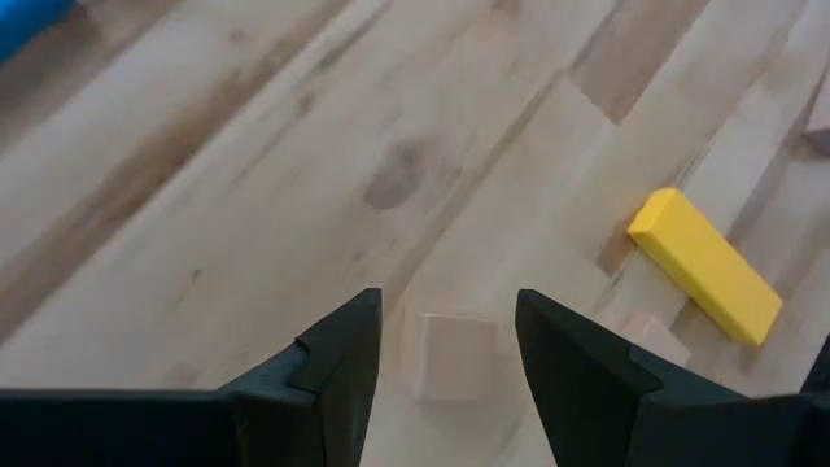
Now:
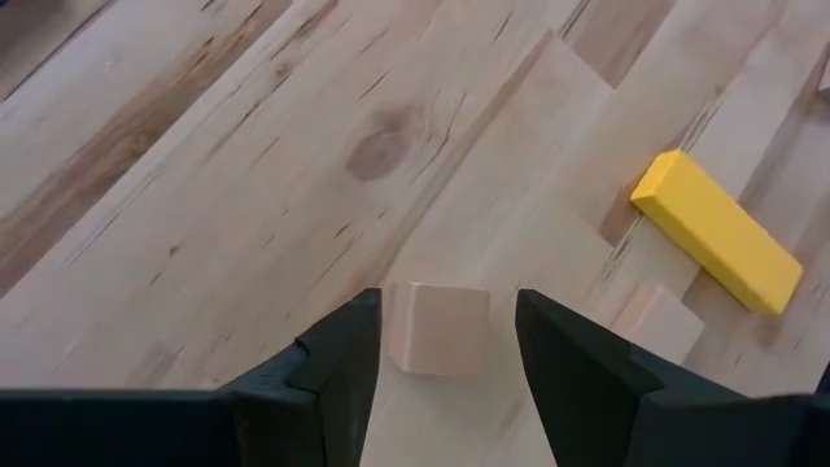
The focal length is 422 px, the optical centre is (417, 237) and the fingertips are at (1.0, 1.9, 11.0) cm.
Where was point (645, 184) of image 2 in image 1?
[640, 219]
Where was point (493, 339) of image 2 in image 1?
[497, 365]
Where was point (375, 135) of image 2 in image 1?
[392, 166]
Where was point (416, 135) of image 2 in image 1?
[431, 167]
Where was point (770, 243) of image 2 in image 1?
[754, 276]
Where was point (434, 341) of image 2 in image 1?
[445, 369]
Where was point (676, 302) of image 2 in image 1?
[665, 332]
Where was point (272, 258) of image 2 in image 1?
[291, 283]
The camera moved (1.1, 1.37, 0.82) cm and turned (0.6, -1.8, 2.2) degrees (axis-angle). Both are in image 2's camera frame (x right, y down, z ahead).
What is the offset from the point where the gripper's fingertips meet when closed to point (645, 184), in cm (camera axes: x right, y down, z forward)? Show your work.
Match in image 1: (640, 219)
Lens distortion: small
With the camera's turn undone = (640, 219) rotated by (-0.6, 1.8, -2.2) degrees = (656, 214)
Disparity in y = 214 − 184 = 30 px
Pixels from centre = 214 − 237 = -23 px
Depth = (focal length × move down − pixels from centre × move ahead) / disparity = (422 × 1.37 − (-23) × 0.82) / 30 = (578.14 − (-18.86)) / 30 = 597 / 30 = 19.9 cm
Right of the camera = (x − centre x) × depth / focal length = (645 − 417) × 19.9 / 422 = 10.8 cm
Down from the camera = (y − centre y) × depth / focal length = (184 − 237) × 19.9 / 422 = -2.5 cm
From the fingertips = (right, down, depth) − fingertips = (10.8, -2.5, 19.9) − (1.0, 1.9, 11.0) = (9.8, -4.4, 8.9) cm
Between the fingers? no
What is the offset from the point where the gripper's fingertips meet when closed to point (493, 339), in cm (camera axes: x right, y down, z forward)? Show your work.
Match in image 1: (497, 365)
Lens distortion: small
With the camera's turn undone = (497, 365) rotated by (-0.6, 1.8, -2.2) degrees = (516, 367)
Disparity in y = 367 − 339 = 28 px
Pixels from centre = 367 − 237 = 130 px
Depth = (focal length × move down − pixels from centre × move ahead) / disparity = (422 × 1.37 − 130 × 0.82) / 28 = (578.14 − 106.6) / 28 = 471.54 / 28 = 16.8 cm
Right of the camera = (x − centre x) × depth / focal length = (493 − 417) × 16.8 / 422 = 3.0 cm
Down from the camera = (y − centre y) × depth / focal length = (339 − 237) × 16.8 / 422 = 4.1 cm
From the fingertips = (right, down, depth) − fingertips = (3.0, 4.1, 16.8) − (1.0, 1.9, 11.0) = (2.0, 2.2, 5.8) cm
Between the fingers? no
